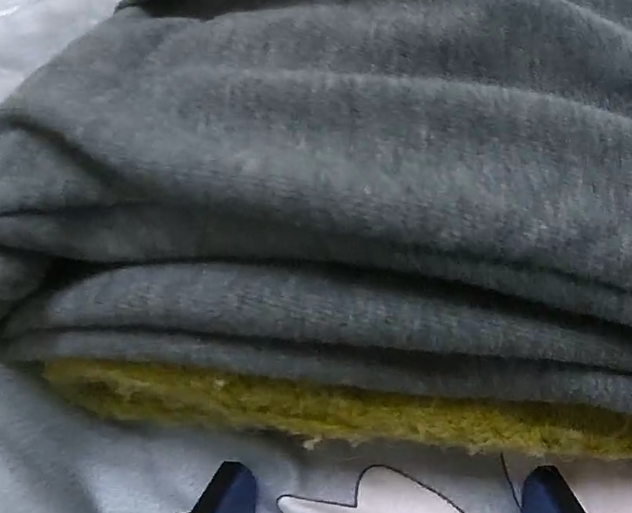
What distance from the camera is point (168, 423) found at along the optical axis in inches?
4.14

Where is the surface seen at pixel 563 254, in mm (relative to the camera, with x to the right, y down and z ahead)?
(37, -1, 66)

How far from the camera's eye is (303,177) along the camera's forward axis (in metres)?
0.075

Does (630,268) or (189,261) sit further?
(189,261)

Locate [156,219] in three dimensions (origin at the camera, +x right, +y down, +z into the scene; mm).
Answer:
(-29, -7, 83)

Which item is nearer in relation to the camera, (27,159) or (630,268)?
(630,268)

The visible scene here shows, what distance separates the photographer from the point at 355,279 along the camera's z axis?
0.258 feet

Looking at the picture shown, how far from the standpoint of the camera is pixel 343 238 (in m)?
0.075

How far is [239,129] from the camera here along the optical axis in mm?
82

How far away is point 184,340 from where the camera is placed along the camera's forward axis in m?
0.085

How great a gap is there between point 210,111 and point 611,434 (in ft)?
0.331

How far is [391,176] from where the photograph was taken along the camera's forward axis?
74 millimetres

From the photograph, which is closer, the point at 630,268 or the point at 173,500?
the point at 630,268

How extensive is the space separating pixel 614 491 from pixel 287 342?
93 millimetres

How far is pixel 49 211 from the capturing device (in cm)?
8.5

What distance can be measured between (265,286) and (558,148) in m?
0.055

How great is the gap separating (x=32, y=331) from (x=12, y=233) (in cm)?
2.5
